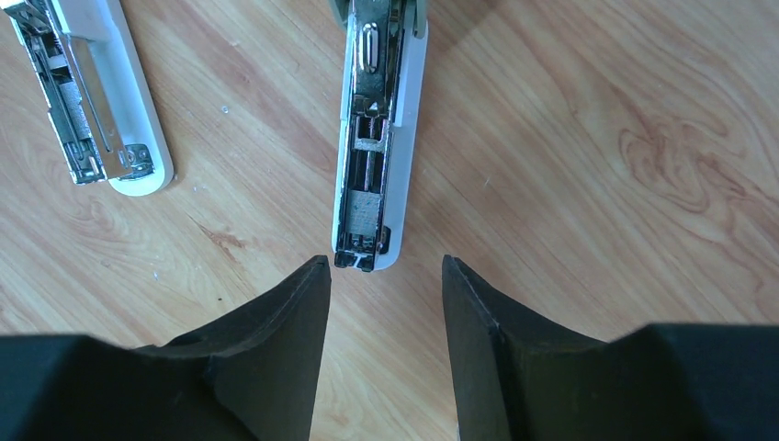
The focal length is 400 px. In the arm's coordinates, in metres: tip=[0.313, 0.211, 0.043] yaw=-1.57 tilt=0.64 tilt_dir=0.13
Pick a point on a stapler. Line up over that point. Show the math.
Stapler: at (72, 31)
Where the gripper would land: (370, 265)
Error right in the image ≈ -0.106 m
Error up in the image ≈ 0.086 m
Image right, in the arm's axes = (cos(yaw), sin(yaw)) = (cos(-1.57), sin(-1.57)) = (0.001, -1.000)
Image up, in the arm's axes = (-sin(yaw), cos(yaw)) = (1.000, 0.001)
Move = error right × image right + error up × image up = -0.106 × (0.001, -1.000) + 0.086 × (1.000, 0.001) = (0.086, 0.106) m
Target = tip + move = (0.313, 0.211) + (0.086, 0.106) = (0.399, 0.317) m
Length of the move = √(0.086² + 0.106²) = 0.136 m
Lined up to begin with (within 0.02 m)? 0.136 ≥ 0.02, so no
